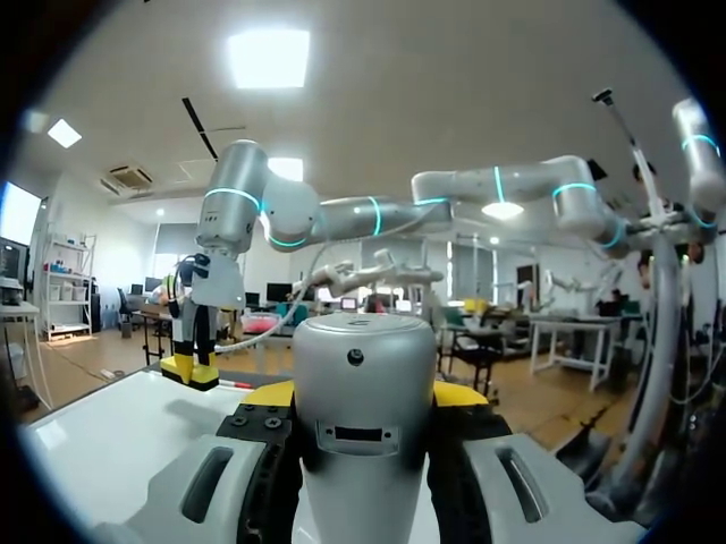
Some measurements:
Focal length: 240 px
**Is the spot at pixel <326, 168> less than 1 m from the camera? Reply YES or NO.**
NO

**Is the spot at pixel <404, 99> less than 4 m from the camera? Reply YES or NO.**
YES

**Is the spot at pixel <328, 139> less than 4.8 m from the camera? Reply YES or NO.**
YES

